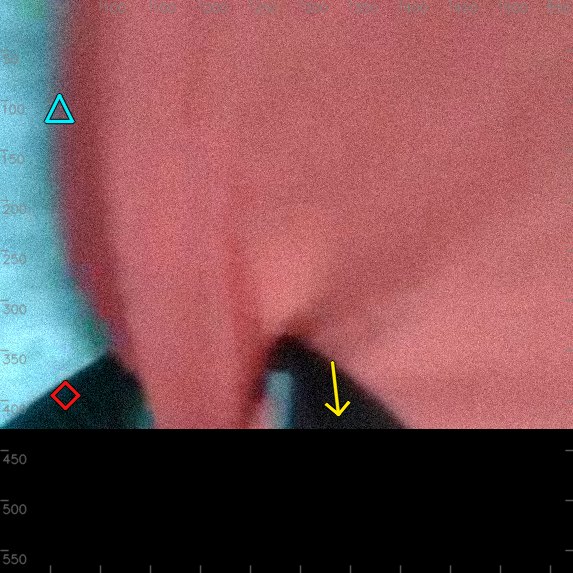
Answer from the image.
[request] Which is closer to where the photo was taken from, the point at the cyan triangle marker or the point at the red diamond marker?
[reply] Closer: the point at the cyan triangle marker
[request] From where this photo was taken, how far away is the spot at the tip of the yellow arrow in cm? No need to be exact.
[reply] I'd estimate 11 cm.
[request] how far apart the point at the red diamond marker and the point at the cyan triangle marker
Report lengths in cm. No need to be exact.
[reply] ~5 cm
